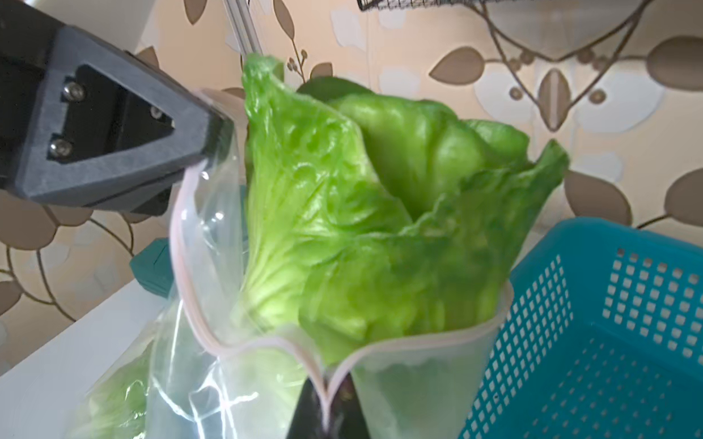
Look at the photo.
What depth does the camera see the surface at 153,267 at?
=> 62.3 centimeters
Looking at this photo, what's the depth of the surface at 50,302?
=> 66.4 centimeters
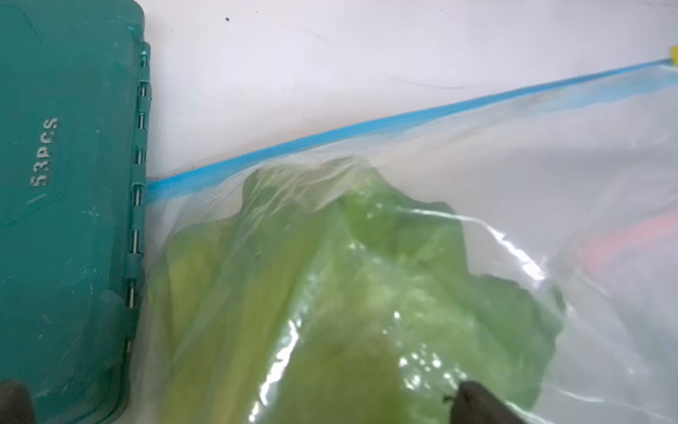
What depth does the camera see the surface at 651,31 at?
=> 41.1 centimeters
Looking at this photo, what's the depth of the surface at 16,153?
=> 17.1 centimeters
